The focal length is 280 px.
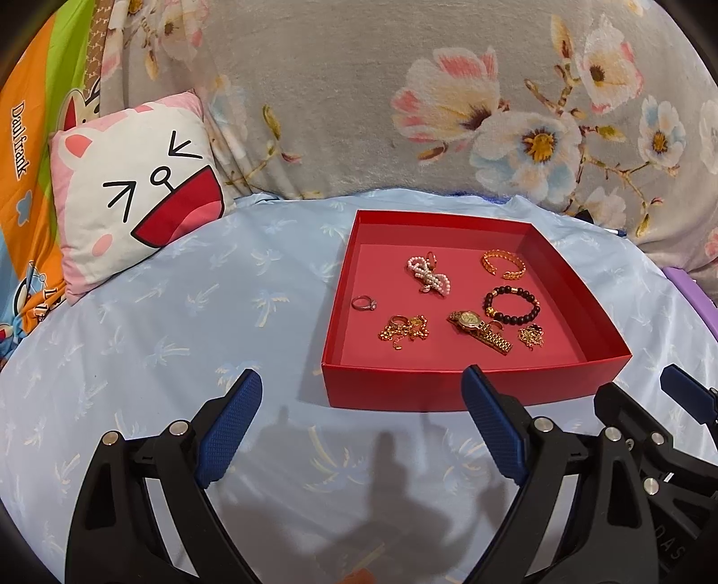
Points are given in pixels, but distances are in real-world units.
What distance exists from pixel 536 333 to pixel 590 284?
0.165 m

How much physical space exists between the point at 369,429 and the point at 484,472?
81 mm

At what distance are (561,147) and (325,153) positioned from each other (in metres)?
0.437

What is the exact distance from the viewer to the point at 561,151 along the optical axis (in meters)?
0.349

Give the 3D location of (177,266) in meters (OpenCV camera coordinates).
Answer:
(-0.265, -0.037, 0.337)

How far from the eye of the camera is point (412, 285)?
29.2 cm

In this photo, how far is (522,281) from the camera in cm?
29.6

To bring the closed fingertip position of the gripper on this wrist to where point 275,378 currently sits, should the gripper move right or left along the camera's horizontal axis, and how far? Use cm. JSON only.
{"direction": "left", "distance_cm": 6.4}

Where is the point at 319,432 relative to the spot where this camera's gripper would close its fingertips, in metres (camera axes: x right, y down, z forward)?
(-0.026, 0.057, 0.032)

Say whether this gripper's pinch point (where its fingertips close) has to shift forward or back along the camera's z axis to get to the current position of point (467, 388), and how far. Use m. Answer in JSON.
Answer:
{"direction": "back", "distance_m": 0.032}

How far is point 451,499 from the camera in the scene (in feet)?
0.397

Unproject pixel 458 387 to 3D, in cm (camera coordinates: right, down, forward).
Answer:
(6.0, 5.8, 15.3)

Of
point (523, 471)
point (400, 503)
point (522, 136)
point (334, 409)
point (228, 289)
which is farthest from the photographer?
point (522, 136)

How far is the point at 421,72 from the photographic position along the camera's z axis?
321 millimetres

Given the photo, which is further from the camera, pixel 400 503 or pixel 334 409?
pixel 334 409

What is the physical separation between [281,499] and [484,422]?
0.404 feet

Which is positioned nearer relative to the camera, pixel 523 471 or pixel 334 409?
pixel 523 471

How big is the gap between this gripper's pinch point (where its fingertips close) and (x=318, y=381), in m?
0.080

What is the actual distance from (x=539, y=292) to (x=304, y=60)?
1.606 feet

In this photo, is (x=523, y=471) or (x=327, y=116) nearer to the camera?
(x=523, y=471)

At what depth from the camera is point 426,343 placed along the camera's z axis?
0.227 meters

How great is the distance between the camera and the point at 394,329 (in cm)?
23.9

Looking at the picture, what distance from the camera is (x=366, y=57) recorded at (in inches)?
12.48

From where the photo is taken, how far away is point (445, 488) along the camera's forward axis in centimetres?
12.8

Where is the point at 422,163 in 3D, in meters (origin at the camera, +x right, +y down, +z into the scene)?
(0.112, -0.226, 0.443)

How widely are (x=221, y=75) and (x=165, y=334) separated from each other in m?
0.479

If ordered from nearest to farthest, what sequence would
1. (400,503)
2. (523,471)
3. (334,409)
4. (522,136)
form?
(523,471) → (400,503) → (334,409) → (522,136)
